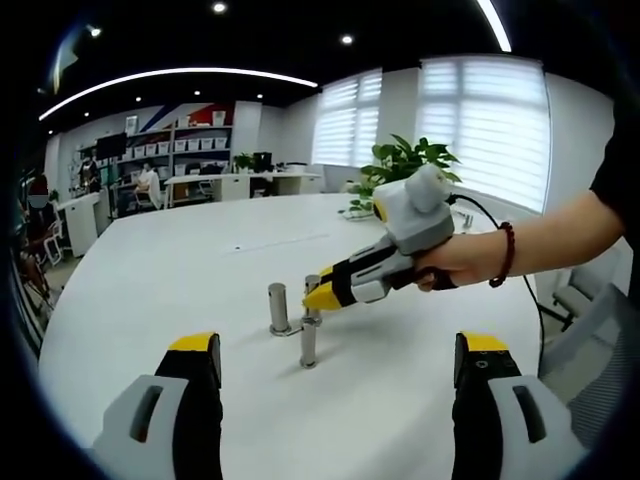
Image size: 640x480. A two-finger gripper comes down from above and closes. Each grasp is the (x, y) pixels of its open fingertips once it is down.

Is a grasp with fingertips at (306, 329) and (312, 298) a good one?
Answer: No

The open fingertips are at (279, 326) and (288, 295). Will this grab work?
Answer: Yes

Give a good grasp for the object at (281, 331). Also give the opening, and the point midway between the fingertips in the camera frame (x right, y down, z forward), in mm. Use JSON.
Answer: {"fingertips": [[262, 312], [293, 307]], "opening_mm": 37, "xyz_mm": [-61, 76, 228]}

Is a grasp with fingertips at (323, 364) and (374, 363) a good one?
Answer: No

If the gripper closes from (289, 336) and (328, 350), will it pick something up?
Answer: Yes

